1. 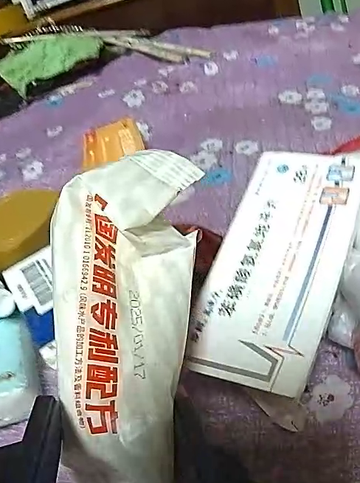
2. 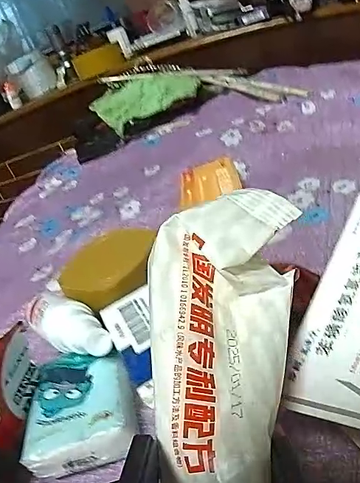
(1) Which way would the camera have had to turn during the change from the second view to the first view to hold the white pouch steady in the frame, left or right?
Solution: Left
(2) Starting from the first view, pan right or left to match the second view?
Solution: Left
